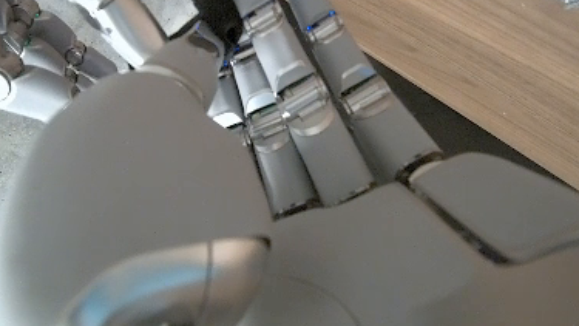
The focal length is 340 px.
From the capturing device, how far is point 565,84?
319 millimetres

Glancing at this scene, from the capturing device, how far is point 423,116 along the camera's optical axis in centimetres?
52.9

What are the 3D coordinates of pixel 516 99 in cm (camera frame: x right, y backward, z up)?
(23.8, -38.6, 6.4)

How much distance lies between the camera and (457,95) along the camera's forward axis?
46.5 cm

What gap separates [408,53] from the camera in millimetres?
474

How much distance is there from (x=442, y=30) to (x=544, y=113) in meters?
0.125

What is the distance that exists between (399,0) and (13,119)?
0.733 meters

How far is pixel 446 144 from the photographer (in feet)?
1.669

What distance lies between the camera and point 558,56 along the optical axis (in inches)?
11.76

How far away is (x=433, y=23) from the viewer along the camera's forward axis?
38.3 centimetres

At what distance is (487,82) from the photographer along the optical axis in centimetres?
39.8

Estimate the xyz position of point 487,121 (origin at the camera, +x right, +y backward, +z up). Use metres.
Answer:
(0.249, -0.463, 0.051)

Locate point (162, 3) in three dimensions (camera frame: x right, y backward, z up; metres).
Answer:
(-0.281, -0.709, 0.324)

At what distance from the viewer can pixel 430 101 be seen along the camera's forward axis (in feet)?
1.728

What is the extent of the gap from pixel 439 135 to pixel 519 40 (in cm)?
20.9
